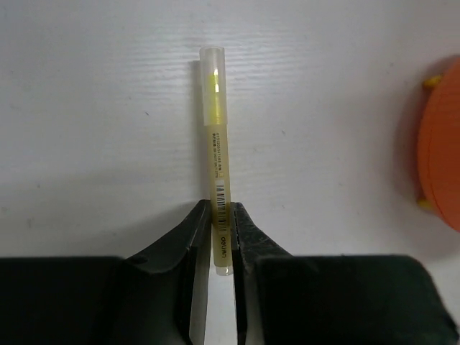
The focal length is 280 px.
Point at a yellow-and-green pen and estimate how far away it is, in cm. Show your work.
Pixel: (211, 55)
Endpoints: (211, 46), (222, 275)
Size in pixels = sqrt((222 - 211)**2 + (275 - 46)**2) = 229 px
Physical size ~ 12.0 cm
Distance = focal length * physical size / size in pixels = 280 * 12.0 / 229 = 14.7 cm
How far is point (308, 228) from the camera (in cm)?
19.1
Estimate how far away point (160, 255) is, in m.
0.08
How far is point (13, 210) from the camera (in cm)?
13.7
